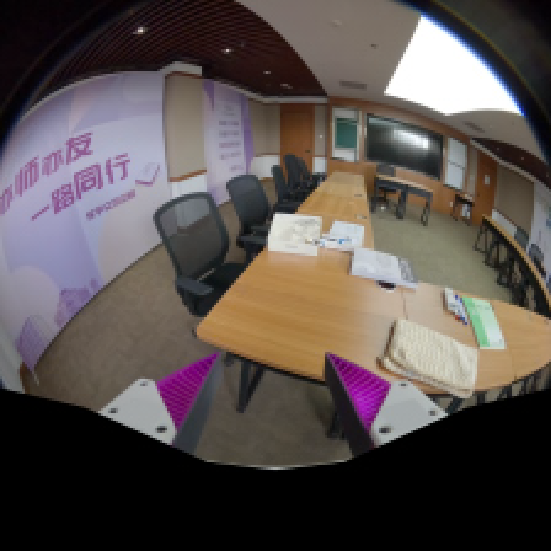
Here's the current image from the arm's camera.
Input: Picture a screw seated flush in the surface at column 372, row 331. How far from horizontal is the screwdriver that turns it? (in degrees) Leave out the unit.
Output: 90
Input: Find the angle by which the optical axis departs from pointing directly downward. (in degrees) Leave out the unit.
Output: 55
